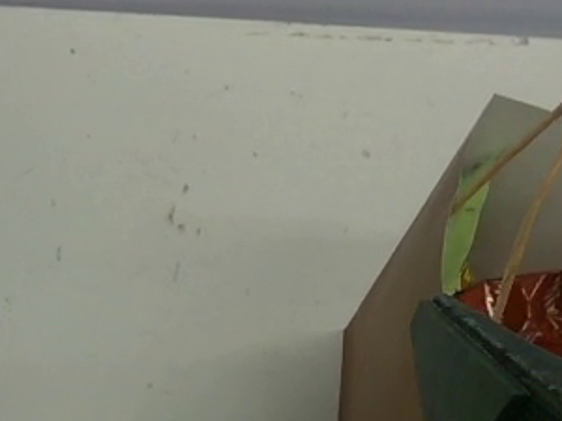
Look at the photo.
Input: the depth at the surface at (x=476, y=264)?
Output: 36.9 cm
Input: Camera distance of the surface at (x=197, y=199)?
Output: 59.8 cm
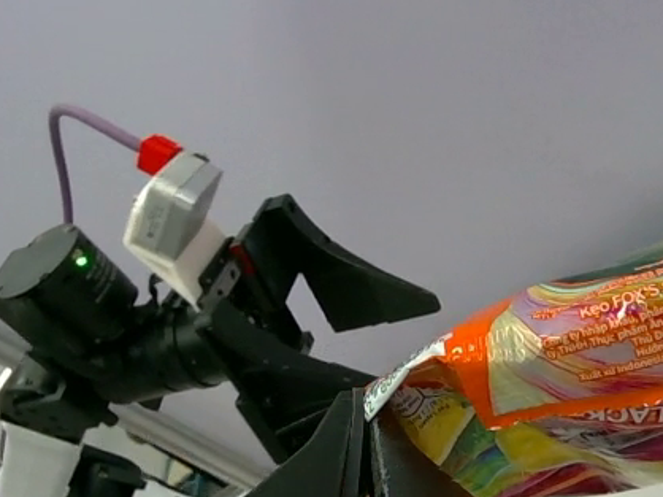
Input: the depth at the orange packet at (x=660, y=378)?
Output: 10.0 cm
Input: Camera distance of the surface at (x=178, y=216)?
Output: 29.7 cm
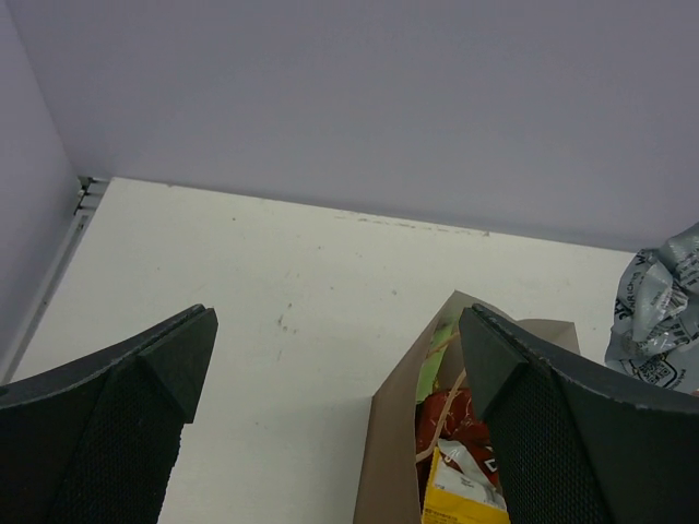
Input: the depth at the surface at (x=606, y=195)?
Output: 74.5 cm
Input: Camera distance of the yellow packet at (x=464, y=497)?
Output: 32.3 cm
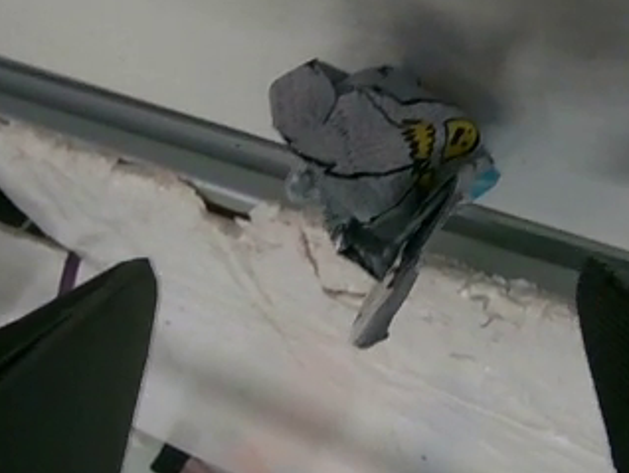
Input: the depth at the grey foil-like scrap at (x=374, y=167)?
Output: 13.4 cm
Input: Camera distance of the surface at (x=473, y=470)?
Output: 35.9 cm
